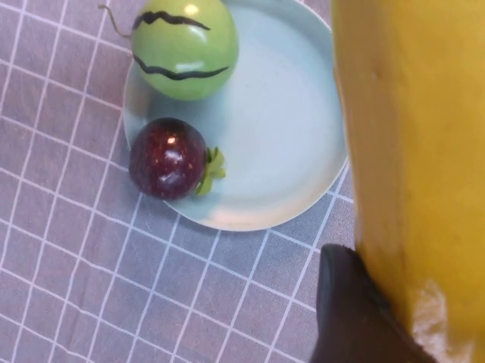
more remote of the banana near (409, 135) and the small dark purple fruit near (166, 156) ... small dark purple fruit
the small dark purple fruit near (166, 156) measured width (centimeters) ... 6
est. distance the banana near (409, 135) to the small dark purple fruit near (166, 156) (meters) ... 0.26
